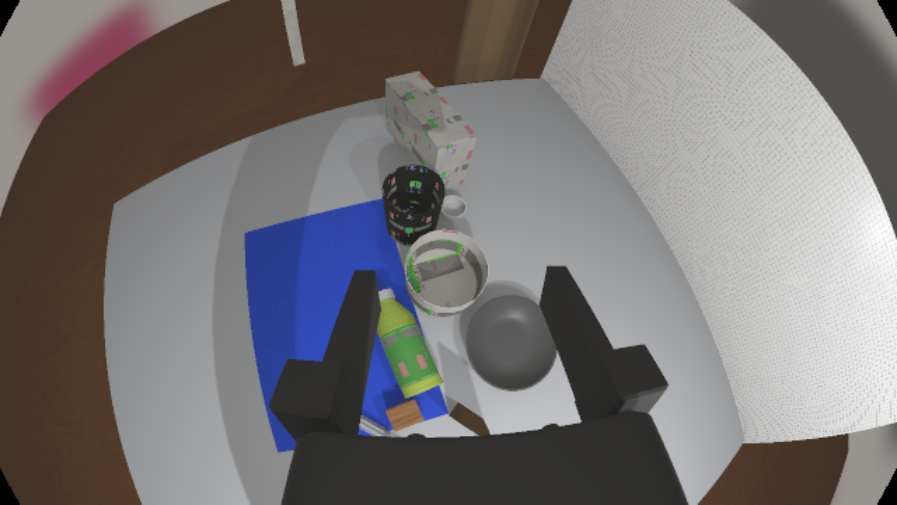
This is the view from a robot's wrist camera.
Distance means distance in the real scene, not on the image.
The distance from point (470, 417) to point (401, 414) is 3.6 in.
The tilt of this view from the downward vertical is 25 degrees.
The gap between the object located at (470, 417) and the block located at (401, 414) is 1.5 in.
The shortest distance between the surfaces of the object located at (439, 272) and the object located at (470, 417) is 5.2 in.
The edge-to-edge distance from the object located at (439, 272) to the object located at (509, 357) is 0.5 in.
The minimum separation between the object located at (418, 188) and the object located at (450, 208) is 0.3 in.
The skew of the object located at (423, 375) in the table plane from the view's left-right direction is 65 degrees.
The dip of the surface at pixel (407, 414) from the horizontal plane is 0 degrees.
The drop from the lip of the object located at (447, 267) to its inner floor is 2.7 in.
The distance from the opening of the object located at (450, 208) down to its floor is 0.8 in.
